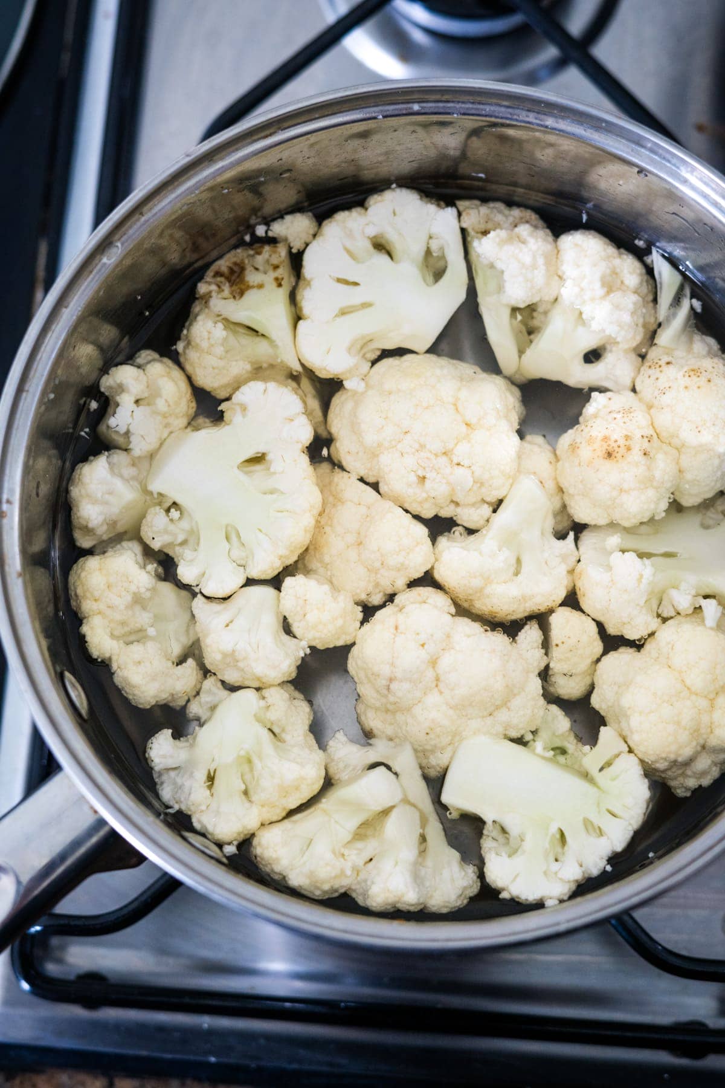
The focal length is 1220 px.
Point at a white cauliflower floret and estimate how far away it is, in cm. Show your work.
Location: (235, 491)
Edges: (189, 584), (287, 388)
Size in pixels = √((287 - 189)² + (584 - 388)²) = 219 px
True size ≈ 5.8 cm
Depth = focal length × true size / size in pixels = 1220 × 5.8 / 219 = 32.3 cm
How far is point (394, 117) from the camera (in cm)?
30.7
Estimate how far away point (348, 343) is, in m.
0.328
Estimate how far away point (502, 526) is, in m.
0.324
